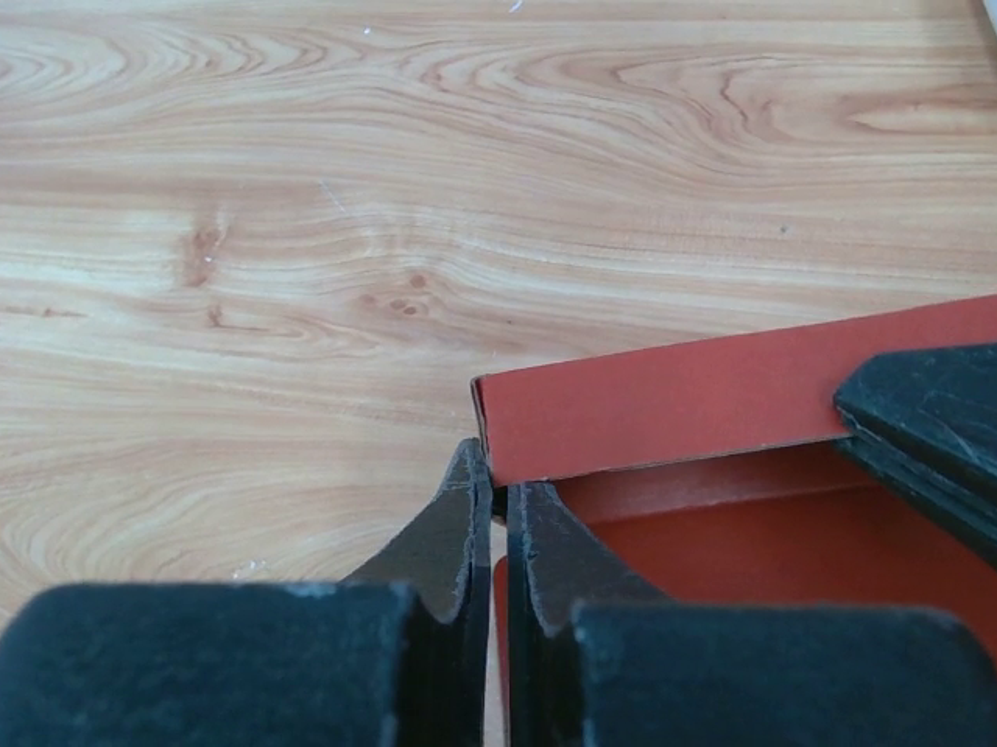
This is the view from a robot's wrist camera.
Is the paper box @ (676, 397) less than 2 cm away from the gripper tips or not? no
